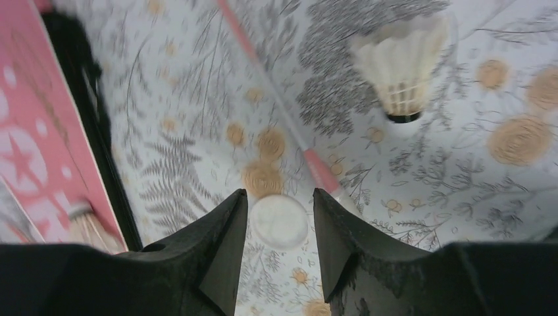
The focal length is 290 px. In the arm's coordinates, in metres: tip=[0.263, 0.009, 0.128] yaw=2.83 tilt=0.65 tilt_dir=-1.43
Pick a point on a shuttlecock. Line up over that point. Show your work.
Shuttlecock: pixel (396, 52)
Spot straight below the gripper: (324, 142)
Error right in the image ≈ 0.052 m
Error up in the image ≈ 0.073 m
Image right, in the arm's axes = (cos(yaw), sin(yaw)) = (cos(2.83), sin(2.83)) = (-0.952, 0.307)
Image up, in the arm's axes = (-sin(yaw), cos(yaw)) = (-0.307, -0.952)
Move = error right * image right + error up * image up = 0.052 * (-0.952, 0.307) + 0.073 * (-0.307, -0.952) = (-0.072, -0.054) m
New position = tip + move = (0.263, 0.009) + (-0.072, -0.054) = (0.191, -0.045) m
Length of the move = sqrt((-0.072)^2 + (-0.054)^2) = 0.090 m
Lined up already (within 0.02 m)? 0.090 >= 0.02, so no
